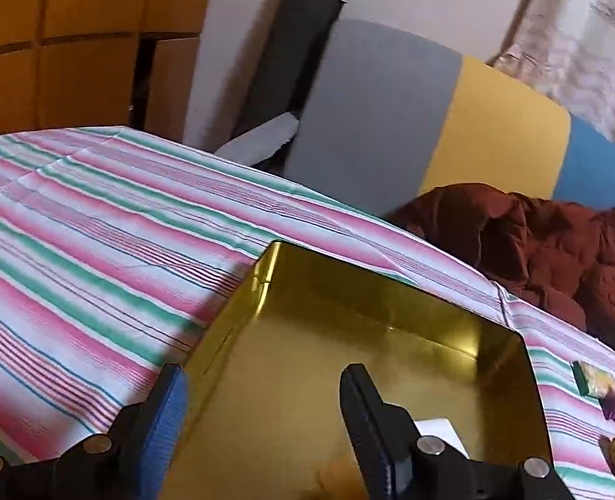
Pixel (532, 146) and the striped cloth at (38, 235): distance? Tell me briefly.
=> From pixel (532, 146) to the striped cloth at (38, 235) it is 114.0 centimetres.
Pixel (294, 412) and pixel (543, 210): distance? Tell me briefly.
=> From pixel (294, 412) to pixel (543, 210) it is 92.1 centimetres.
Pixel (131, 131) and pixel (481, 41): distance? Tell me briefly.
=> From pixel (131, 131) to pixel (481, 41) it is 111.2 centimetres.
